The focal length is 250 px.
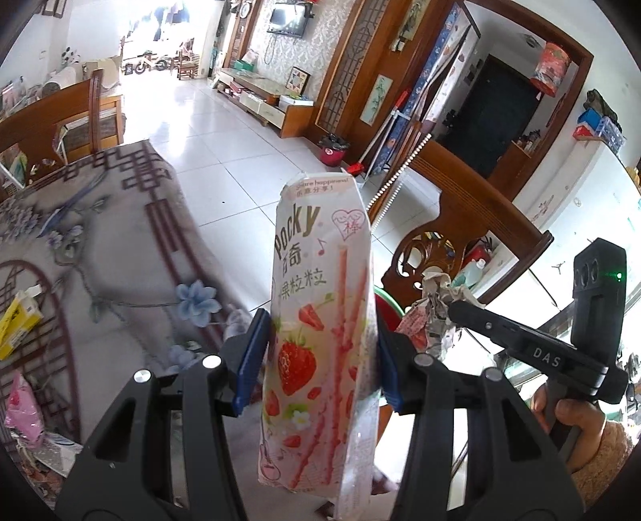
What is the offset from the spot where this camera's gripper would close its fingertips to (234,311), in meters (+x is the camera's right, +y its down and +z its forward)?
(-0.104, 0.040, 0.157)

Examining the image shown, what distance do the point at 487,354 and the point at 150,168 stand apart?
1.98m

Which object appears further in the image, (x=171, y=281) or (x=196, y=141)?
(x=196, y=141)

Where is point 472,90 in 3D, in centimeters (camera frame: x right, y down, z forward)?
(220.7, -232.2, 247.0)

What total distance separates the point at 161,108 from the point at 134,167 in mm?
2859

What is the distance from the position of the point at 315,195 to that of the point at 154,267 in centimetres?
28.7

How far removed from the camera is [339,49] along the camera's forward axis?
1741 mm

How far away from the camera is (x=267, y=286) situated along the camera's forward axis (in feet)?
3.89

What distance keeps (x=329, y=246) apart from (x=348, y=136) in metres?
2.39

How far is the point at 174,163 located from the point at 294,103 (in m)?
1.28

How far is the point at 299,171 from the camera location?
1.97 metres

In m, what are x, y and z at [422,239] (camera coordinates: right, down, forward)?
(0.244, -0.030, 0.547)

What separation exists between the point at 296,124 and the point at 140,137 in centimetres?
159.2

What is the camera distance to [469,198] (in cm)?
45.1

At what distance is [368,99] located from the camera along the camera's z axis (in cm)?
188.9

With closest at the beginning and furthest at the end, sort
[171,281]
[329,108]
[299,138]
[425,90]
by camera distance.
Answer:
[171,281] < [425,90] < [329,108] < [299,138]

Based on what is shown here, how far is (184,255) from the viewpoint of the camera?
312mm

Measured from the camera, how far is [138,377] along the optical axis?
58 mm

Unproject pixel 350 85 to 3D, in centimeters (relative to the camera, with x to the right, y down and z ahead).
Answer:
(28.9, -152.9, 188.5)

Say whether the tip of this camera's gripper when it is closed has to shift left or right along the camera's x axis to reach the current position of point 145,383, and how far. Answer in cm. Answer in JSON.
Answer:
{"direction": "left", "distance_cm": 5.6}

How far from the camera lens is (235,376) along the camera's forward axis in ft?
0.23

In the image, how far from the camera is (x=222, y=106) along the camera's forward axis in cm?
257.8

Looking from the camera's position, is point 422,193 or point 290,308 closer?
point 290,308

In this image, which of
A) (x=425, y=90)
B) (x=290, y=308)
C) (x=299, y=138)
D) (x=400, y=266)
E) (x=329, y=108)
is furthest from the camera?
(x=299, y=138)

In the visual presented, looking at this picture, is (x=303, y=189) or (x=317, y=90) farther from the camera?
(x=317, y=90)

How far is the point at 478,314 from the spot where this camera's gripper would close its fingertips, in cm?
12.4

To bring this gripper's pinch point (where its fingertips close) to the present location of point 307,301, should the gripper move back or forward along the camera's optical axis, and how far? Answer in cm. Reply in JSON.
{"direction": "back", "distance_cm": 3.8}
